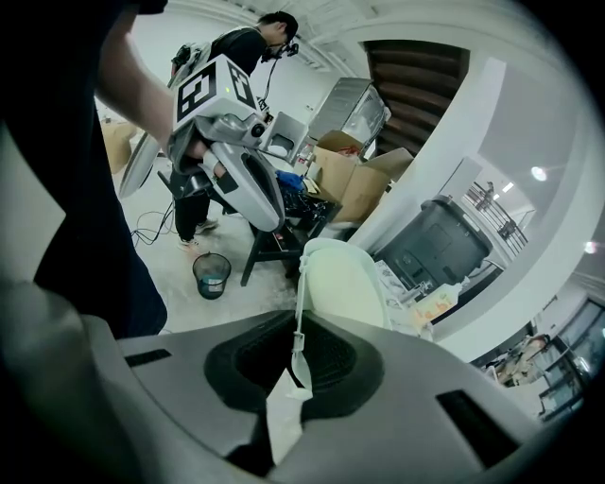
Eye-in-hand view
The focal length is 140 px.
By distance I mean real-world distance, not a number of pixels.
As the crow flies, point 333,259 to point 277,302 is 44.5 in.
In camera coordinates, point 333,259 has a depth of 5.4 in.
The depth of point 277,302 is 44.2 in.
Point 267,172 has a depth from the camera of 6.5 in.
